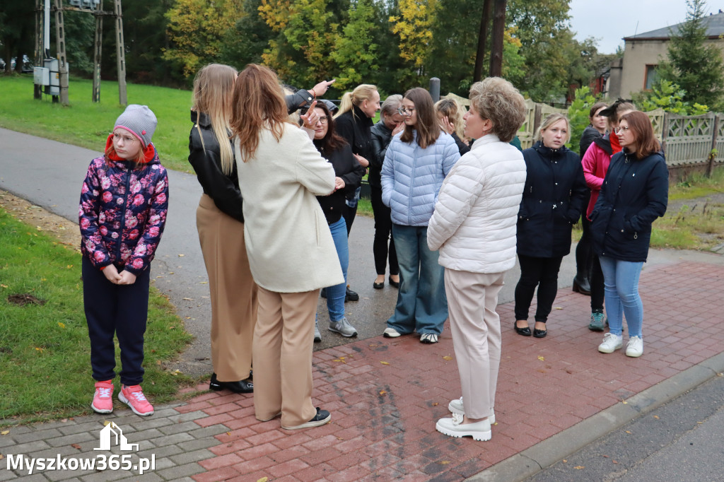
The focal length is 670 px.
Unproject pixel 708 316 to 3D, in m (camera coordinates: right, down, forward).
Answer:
(3.60, 0.79, 6.99)

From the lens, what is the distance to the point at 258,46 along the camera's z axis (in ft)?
204

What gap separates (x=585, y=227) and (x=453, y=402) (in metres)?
3.69

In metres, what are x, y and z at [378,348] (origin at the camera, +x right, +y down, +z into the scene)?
(0.14, 0.91, 5.68)

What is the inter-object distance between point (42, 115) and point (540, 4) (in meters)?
37.3

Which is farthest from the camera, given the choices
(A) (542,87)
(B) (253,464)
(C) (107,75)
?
(C) (107,75)

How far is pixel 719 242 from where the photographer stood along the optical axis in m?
11.0

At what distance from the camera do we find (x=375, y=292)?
7277 millimetres

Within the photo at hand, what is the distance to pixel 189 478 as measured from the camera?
3479 mm

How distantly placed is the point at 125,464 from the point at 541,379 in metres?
3.11

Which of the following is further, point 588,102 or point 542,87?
point 542,87

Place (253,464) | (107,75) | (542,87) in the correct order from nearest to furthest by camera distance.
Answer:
(253,464) → (542,87) → (107,75)

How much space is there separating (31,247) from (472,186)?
18.1 ft

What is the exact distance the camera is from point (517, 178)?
160 inches

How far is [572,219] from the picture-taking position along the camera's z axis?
600cm

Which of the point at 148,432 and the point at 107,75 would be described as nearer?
the point at 148,432

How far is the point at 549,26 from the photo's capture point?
50.5m

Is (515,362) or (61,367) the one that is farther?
(515,362)

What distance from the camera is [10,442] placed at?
3686 millimetres

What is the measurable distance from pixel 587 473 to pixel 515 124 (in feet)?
6.86

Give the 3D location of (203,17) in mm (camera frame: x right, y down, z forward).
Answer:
(-15899, -22514, 67688)

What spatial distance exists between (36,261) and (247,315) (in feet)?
11.2

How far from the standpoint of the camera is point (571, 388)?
5.05 meters
